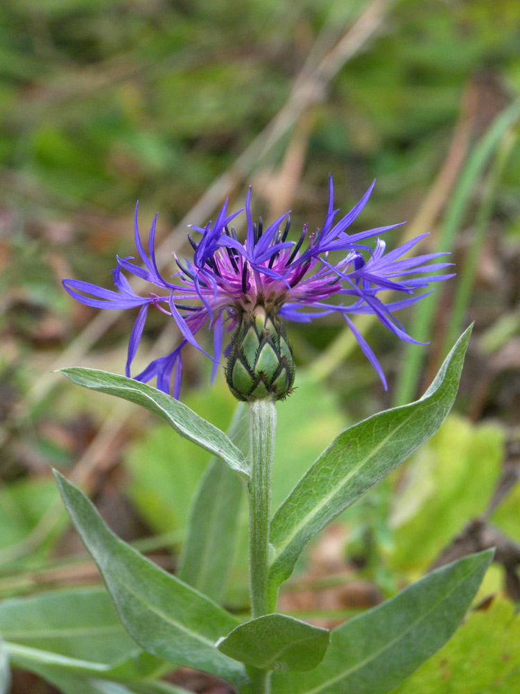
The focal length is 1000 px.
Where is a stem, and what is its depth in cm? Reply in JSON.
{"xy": [261, 497], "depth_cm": 15.6}
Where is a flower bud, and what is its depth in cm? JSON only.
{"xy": [260, 358], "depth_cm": 15.9}
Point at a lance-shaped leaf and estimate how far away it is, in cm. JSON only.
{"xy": [359, 465], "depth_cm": 16.1}
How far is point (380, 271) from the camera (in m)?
0.17
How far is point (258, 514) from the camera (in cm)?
15.6
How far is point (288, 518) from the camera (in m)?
0.16
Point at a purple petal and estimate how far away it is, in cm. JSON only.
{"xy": [367, 351], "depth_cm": 16.8}
